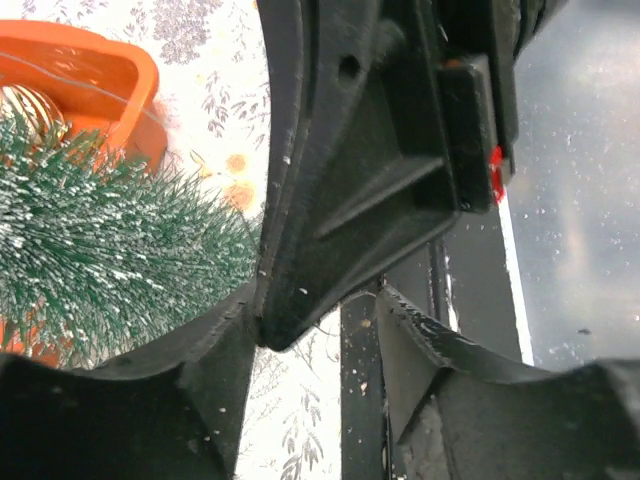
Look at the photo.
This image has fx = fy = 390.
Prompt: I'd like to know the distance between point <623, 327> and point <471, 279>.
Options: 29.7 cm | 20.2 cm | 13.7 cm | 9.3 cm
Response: 13.7 cm

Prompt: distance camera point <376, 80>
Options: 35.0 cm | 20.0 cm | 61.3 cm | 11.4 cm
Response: 11.4 cm

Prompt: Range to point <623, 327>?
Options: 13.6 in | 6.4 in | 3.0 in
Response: 13.6 in

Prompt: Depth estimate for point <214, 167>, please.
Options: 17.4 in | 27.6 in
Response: 17.4 in

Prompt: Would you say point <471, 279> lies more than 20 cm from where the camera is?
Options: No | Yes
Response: Yes

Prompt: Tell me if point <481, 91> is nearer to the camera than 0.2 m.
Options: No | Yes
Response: Yes

